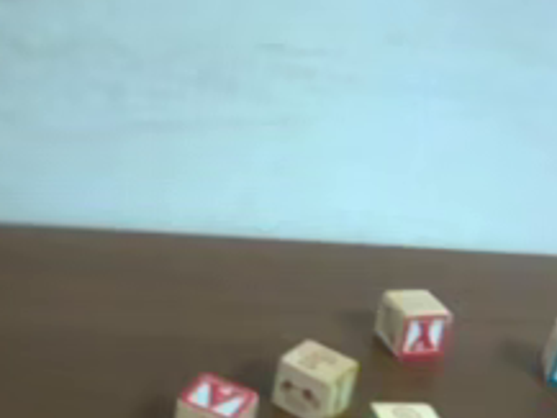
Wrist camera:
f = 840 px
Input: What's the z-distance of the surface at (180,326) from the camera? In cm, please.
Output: It's roughly 51.0 cm from the lens.
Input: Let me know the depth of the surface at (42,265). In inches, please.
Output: It's about 21.6 in away.
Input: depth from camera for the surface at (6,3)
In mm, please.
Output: Its depth is about 549 mm.
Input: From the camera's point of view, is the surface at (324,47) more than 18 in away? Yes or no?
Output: Yes.
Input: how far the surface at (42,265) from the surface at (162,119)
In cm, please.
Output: The distance is about 13.8 cm.
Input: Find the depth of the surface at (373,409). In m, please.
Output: It's roughly 0.412 m from the lens.
